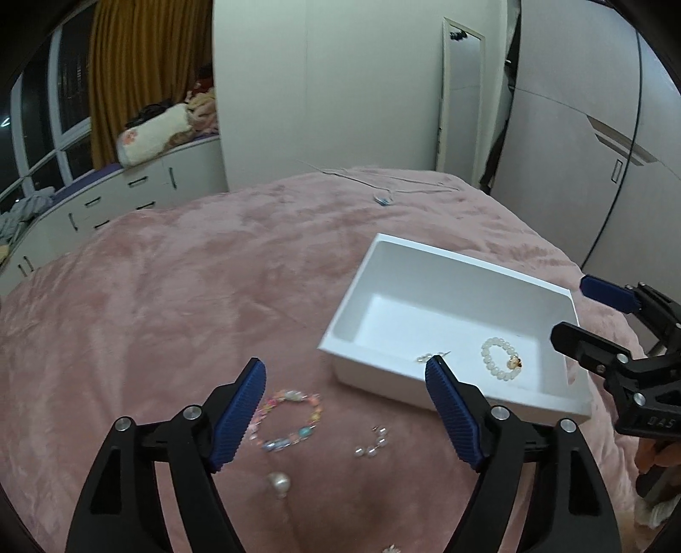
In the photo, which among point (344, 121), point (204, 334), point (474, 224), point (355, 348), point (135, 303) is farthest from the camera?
point (344, 121)

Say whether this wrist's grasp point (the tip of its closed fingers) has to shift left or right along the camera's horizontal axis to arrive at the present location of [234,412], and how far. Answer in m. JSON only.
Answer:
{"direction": "left", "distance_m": 0.037}

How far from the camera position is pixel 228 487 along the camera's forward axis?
182mm

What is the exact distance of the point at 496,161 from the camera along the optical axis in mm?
1495

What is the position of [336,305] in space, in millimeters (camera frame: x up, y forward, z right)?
(-17, 365, -9)

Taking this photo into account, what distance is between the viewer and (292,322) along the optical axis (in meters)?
0.339

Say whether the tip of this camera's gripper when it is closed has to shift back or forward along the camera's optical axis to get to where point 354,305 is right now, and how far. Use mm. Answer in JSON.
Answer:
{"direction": "forward", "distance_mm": 160}

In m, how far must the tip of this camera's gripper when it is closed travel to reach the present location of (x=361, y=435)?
0.163

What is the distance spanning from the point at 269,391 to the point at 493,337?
0.307 metres

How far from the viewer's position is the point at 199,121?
100.6 cm

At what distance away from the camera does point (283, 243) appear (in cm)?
45.2

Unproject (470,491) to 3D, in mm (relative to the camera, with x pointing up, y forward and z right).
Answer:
(-212, 193, 136)

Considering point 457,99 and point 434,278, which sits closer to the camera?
point 434,278

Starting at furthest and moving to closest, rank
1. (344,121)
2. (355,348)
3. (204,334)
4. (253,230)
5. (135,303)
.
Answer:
(344,121)
(253,230)
(135,303)
(204,334)
(355,348)

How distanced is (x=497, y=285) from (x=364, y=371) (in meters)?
0.204

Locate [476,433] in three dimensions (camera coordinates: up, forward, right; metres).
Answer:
(-0.043, 0.064, 0.041)

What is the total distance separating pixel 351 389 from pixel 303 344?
82 mm

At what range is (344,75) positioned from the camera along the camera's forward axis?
893 millimetres

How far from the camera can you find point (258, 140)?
0.950m

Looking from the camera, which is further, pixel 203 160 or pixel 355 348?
pixel 203 160

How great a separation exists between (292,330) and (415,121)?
1.415m

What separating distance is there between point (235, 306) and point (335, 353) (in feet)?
0.668

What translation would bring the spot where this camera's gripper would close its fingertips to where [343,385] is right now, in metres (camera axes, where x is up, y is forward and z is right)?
(-0.071, 0.157, 0.001)

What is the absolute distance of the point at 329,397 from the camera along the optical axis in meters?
0.275

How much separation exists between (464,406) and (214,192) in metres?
1.566

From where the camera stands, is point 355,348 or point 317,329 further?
point 317,329

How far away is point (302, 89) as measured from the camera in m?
0.857
